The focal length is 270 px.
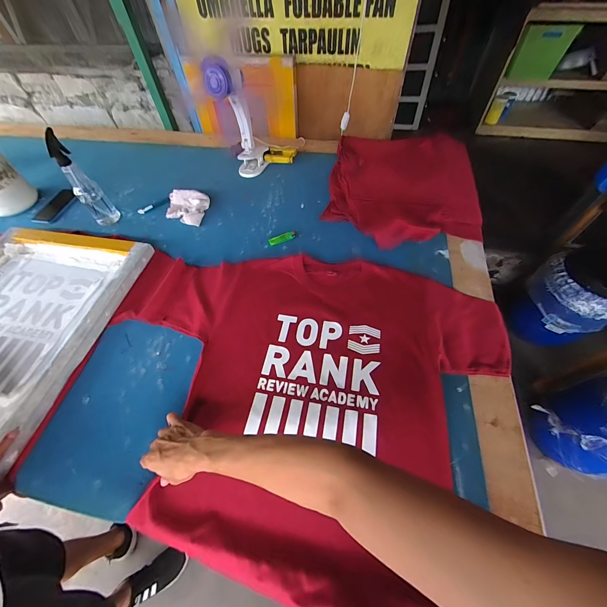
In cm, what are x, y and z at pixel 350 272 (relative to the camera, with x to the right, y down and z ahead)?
(11.8, -7.9, 68.7)

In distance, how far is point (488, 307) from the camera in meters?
0.603

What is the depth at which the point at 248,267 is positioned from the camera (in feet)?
2.335

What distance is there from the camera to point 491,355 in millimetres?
558

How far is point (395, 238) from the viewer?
73.4cm

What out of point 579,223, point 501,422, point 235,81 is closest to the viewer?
point 501,422

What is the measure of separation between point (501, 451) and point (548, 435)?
2.964 ft

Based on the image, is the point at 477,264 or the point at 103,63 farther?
the point at 103,63

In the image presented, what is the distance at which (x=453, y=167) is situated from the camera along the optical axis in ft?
2.799

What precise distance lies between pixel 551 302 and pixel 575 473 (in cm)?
68.8

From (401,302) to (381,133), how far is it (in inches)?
31.82

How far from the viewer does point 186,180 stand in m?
0.952

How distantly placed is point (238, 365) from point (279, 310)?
0.517 ft

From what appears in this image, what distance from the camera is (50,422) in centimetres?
53.3

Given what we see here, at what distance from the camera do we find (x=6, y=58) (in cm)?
115.8

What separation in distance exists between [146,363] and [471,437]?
65.8 centimetres

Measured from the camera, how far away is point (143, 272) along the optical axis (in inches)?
28.44

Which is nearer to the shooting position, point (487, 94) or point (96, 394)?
point (96, 394)

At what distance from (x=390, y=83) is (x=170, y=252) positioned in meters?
0.921

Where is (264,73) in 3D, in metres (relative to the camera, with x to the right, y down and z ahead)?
(-0.135, -0.796, 0.944)

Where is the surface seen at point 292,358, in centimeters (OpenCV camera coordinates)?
(-2.3, 11.8, 58.3)

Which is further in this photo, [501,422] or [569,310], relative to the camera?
[569,310]

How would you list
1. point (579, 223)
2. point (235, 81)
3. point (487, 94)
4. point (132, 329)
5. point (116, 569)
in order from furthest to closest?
point (487, 94), point (579, 223), point (116, 569), point (235, 81), point (132, 329)
